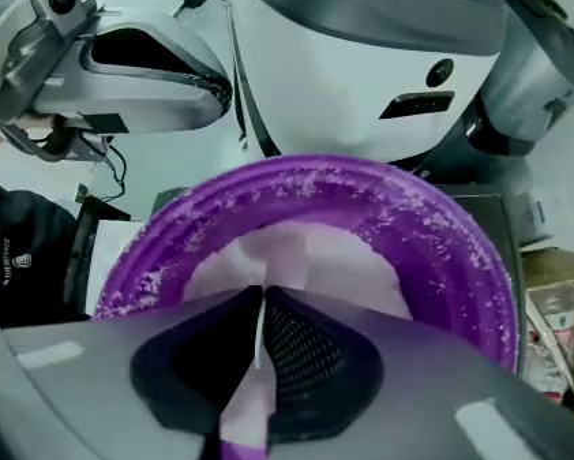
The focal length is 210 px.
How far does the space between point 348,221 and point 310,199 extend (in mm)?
33

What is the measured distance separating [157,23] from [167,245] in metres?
0.125

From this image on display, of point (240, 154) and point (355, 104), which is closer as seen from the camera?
point (355, 104)

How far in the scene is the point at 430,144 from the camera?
430 mm

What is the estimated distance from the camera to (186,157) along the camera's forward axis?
3.974ft

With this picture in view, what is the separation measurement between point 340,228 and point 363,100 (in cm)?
22.6

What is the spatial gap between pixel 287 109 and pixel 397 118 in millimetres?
187

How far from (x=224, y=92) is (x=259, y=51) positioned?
0.840ft

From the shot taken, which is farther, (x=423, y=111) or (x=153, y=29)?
(x=423, y=111)

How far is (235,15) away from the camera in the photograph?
9.16 inches

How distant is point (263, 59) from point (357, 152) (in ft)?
0.786

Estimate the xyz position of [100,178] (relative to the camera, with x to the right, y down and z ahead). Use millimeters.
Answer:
(-1434, -334, 1187)

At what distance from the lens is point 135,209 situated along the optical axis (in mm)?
1145

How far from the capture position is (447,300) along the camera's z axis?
9.6cm

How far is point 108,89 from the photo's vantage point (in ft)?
0.198

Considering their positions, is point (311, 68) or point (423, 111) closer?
point (311, 68)

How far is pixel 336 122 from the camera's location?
294mm

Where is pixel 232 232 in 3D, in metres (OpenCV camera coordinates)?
(-0.032, 0.002, 0.118)

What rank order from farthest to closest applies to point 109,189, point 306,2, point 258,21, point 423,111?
point 109,189, point 423,111, point 258,21, point 306,2

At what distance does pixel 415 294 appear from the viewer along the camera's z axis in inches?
4.78

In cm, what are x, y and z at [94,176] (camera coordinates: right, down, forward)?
(-150.4, -34.6, 118.7)

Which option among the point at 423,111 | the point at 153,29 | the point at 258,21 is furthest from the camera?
the point at 423,111

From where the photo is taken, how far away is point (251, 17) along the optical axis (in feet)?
0.624
